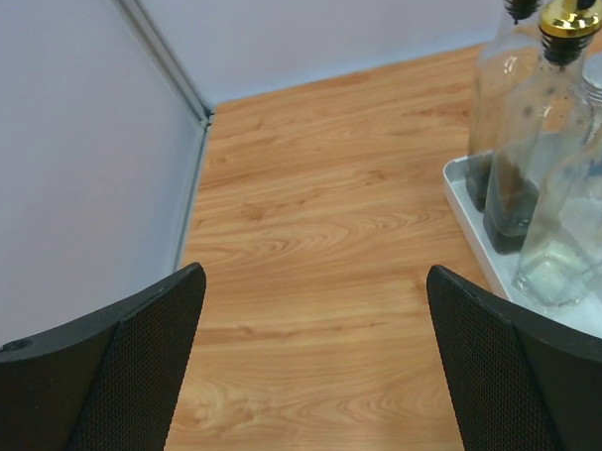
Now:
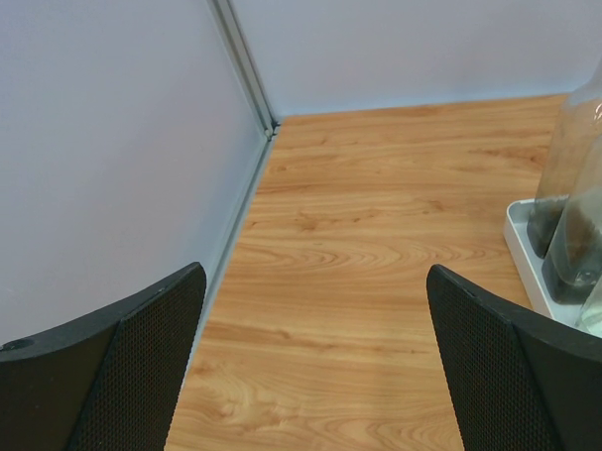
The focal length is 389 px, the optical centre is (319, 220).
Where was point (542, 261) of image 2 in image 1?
[483, 215]
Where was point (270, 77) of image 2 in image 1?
[193, 65]
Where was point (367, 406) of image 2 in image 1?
[335, 386]
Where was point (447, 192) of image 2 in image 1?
[387, 160]
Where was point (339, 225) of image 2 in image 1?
[286, 210]
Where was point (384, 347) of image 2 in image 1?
[344, 325]
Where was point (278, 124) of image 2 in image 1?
[211, 113]
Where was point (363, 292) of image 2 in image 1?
[317, 274]
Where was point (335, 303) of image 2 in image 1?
[292, 290]
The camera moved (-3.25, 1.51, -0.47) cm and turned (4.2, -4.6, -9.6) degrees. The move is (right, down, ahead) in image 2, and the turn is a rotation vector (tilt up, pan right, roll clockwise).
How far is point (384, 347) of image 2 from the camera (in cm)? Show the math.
Same point in image 1: (344, 325)
Lens distortion: small
Corrected for the turn = (344, 325) rotated by (-4.2, 4.6, 9.6) degrees = (355, 362)
Disparity in x = 355 - 384 = -29 px
Pixels from centre = 355 - 319 = 36 px
Depth = (focal length · move right - pixels from centre · move ahead) / disparity = (389 · (-3.25) - 36 · (-0.47)) / (-29) = (-1264.25 - (-16.92)) / (-29) = -1247.33 / (-29) = 43.0 cm
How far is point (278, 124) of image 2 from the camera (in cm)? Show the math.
Same point in image 1: (211, 113)
Lens distortion: small
Corrected for the turn = (211, 113) rotated by (-4.2, 4.6, 9.6) degrees = (262, 131)
Disparity in x = 262 - 278 = -16 px
Pixels from centre = 262 - 319 = -57 px
Depth = (focal length · move right - pixels from centre · move ahead) / disparity = (389 · (-3.25) - (-57) · (-0.47)) / (-16) = (-1264.25 - 26.79) / (-16) = -1291.04 / (-16) = 80.7 cm
